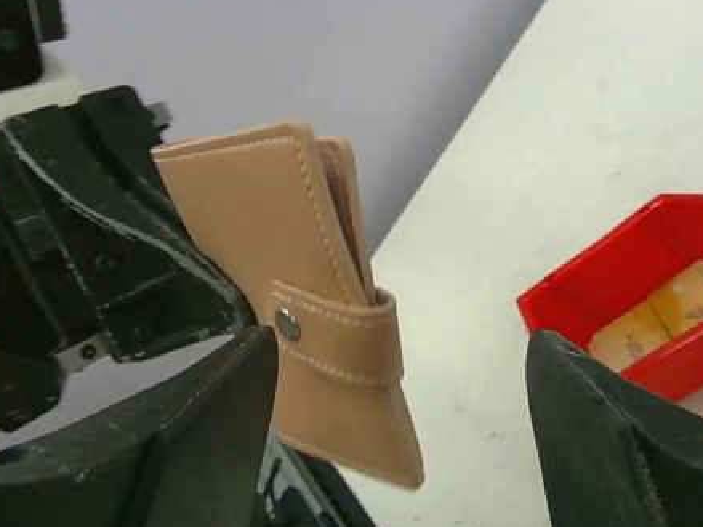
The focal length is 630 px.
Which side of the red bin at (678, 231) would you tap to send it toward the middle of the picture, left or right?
right
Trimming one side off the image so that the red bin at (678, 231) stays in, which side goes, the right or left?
left
